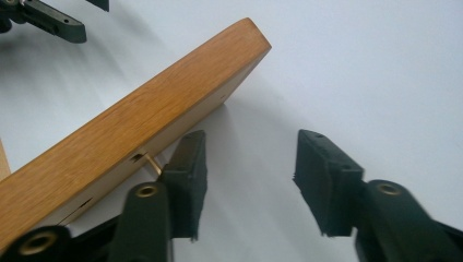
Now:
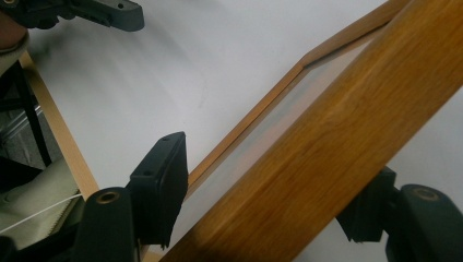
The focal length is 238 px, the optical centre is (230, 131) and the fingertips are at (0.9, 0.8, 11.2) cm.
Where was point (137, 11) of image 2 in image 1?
[80, 27]
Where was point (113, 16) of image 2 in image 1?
[58, 28]
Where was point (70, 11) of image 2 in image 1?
[21, 17]
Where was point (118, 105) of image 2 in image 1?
[54, 108]
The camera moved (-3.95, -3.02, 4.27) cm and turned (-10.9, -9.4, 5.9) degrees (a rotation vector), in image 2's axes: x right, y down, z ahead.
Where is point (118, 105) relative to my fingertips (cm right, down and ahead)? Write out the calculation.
In image 1: (54, 108)
Lens distortion: small
Without the rotation = (54, 108) rotated by (10.9, 9.4, -5.9) degrees = (101, 81)
Parallax in y = 81 − 105 = -24 px
Pixels from centre = 81 − 131 = -50 px
Depth = (focal length × move down − pixels from centre × move ahead) ÷ parallax = (238 × (-3.02) − (-50) × 4.27) ÷ (-24) = (-718.76 − (-213.5)) ÷ (-24) = -505.26 ÷ (-24) = 21.1 cm
Right of the camera = (x − centre x) × depth ÷ focal length = (118 − 230) × 21.1 ÷ 238 = -9.9 cm
Down from the camera = (y − centre y) × depth ÷ focal length = (105 − 131) × 21.1 ÷ 238 = -2.3 cm
Offset = (right, down, depth) − fingertips = (-9.9, -2.3, 21.1) − (0.9, 0.8, 11.2) = (-10.8, -3.1, 9.9) cm
Between the fingers? no
